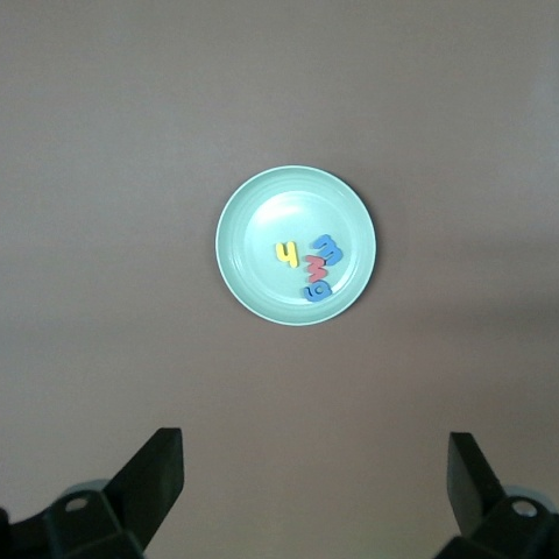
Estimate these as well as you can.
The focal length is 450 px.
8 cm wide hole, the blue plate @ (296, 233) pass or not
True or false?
False.
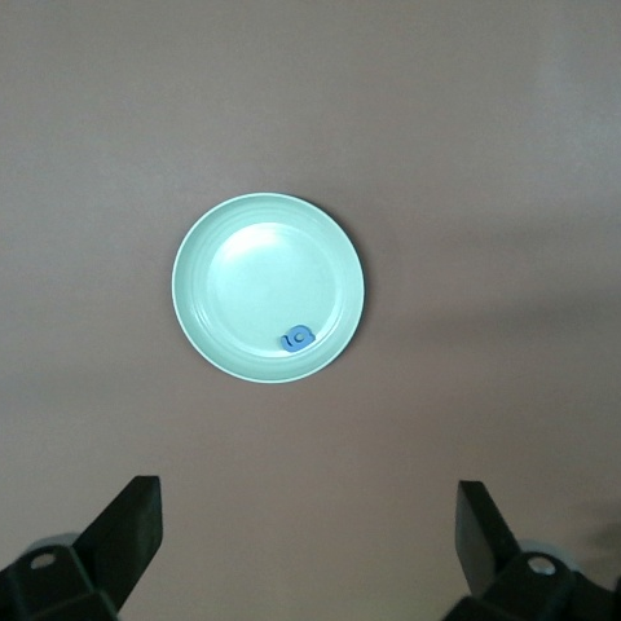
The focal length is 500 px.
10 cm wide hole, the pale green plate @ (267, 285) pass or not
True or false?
False.
